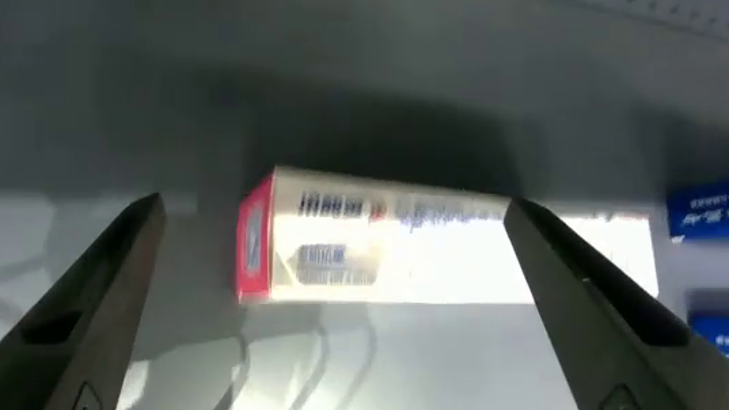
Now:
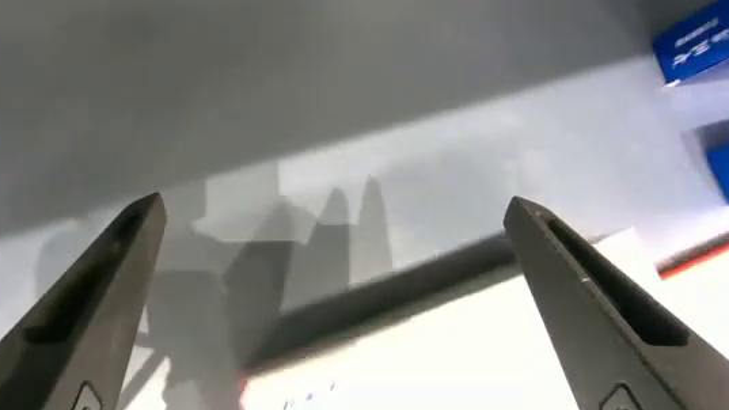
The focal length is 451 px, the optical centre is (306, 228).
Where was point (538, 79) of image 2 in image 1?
[561, 197]
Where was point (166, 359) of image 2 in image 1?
hidden
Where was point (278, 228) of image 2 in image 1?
hidden
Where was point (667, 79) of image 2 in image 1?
[673, 234]
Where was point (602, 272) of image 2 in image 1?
on the gripper
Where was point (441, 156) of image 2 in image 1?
hidden
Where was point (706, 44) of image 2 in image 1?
[720, 214]
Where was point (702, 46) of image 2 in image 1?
[716, 215]
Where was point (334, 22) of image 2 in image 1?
[383, 74]
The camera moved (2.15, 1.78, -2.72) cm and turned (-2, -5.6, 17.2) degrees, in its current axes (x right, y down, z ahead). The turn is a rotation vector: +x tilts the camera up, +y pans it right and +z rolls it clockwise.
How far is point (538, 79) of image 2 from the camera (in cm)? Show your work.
In image 1: (561, 197)
Lens distortion: small
Without the rotation = (561, 197) rotated by (2, 5.6, -17.2) degrees = (599, 93)
Disparity in x = 599 - 538 = 61 px
Pixels from centre = 599 - 306 = 293 px
Depth = (focal length * move right - pixels from centre * move ahead) / disparity = (451 * 2.15 - 293 * (-2.72)) / 61 = (969.65 - (-796.96)) / 61 = 1766.61 / 61 = 29.0 cm
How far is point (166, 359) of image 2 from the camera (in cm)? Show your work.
In image 1: hidden, so can't triangulate
Estimated depth ≈ 21.0 cm
